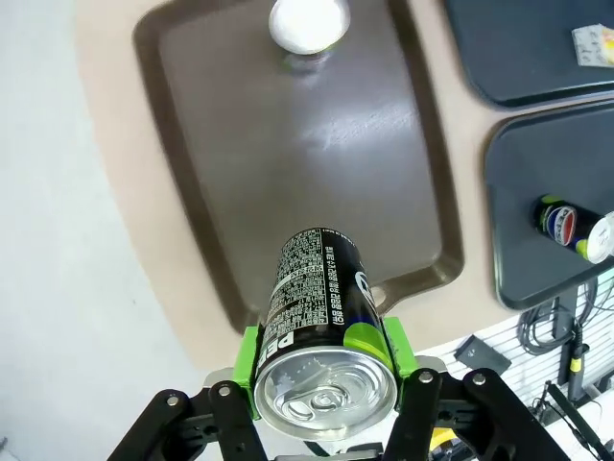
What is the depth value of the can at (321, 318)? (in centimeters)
Around 12.2 cm.
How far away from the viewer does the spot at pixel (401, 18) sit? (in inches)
12.0 in or so.
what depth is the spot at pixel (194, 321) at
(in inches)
It's about 16.7 in away.
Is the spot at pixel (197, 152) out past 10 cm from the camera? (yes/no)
yes
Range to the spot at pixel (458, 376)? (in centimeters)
Approximately 67.1 cm.
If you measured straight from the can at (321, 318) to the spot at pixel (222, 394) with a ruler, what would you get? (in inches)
Looks like 1.7 in.
